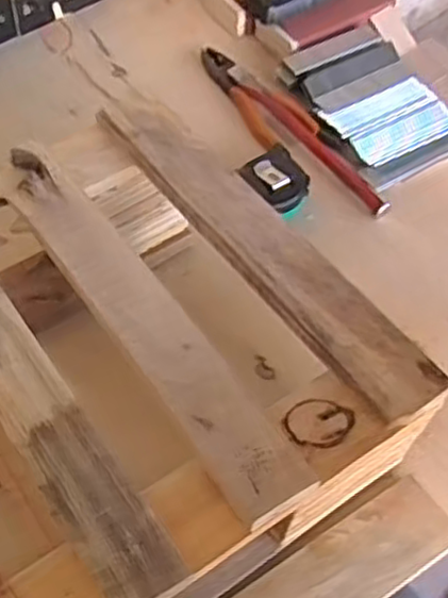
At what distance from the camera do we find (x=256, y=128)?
0.79 meters

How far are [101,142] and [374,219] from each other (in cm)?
27.6

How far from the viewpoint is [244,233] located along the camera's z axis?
1.748 feet

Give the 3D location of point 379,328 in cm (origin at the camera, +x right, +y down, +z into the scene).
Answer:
(10.1, 2.1, 49.3)

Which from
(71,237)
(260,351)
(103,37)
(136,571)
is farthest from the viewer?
(103,37)

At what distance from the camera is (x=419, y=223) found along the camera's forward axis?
28.79 inches

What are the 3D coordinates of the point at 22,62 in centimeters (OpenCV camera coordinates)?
(-23.0, -26.6, 84.7)

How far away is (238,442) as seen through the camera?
434 mm

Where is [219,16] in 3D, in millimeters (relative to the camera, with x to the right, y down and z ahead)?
(-9, -319, 892)

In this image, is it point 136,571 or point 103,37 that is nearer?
point 136,571

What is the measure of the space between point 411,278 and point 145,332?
0.33 m

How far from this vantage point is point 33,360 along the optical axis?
1.498 ft

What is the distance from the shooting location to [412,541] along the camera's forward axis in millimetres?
528

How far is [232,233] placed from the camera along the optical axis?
53.3cm

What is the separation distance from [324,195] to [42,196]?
0.30m

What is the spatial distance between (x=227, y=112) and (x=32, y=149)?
0.29 m

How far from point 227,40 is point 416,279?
0.36 m

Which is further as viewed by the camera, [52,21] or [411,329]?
[52,21]

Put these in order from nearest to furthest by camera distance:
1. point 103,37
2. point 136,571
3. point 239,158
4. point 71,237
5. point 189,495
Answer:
point 136,571, point 189,495, point 71,237, point 239,158, point 103,37

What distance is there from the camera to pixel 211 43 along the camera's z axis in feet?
2.84

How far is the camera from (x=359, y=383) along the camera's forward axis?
47.1 centimetres

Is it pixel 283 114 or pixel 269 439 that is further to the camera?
pixel 283 114

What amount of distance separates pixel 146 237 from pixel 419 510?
12.75 inches
